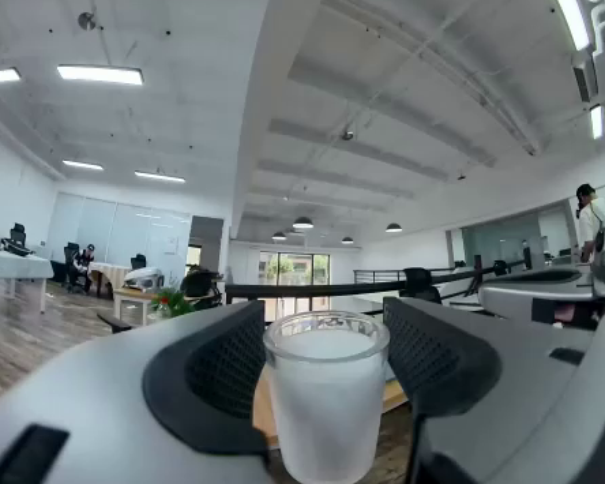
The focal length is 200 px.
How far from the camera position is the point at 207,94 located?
9.053 feet

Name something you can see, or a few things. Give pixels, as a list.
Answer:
- cup [326,394]

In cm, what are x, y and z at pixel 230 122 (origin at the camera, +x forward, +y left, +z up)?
(349.0, 144.4, 226.5)

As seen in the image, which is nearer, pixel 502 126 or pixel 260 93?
pixel 260 93

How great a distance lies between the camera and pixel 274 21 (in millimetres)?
599

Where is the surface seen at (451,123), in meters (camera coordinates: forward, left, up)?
(2.894, -2.836, 2.173)

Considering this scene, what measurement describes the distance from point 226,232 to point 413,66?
18.841 feet

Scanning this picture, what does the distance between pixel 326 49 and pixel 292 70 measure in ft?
1.750

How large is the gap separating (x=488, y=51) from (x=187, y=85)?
169.15 inches

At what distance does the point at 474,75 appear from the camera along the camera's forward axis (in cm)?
156.6

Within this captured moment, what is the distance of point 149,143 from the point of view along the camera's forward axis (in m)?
4.157

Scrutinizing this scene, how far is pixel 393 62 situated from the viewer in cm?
189.1

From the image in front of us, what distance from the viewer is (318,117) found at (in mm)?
3331

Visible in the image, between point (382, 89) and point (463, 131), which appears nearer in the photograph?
point (382, 89)

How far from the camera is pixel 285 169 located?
16.896 ft

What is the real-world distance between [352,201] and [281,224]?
115.51 inches

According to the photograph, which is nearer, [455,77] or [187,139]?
[455,77]

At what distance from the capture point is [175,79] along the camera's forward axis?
7.777 ft
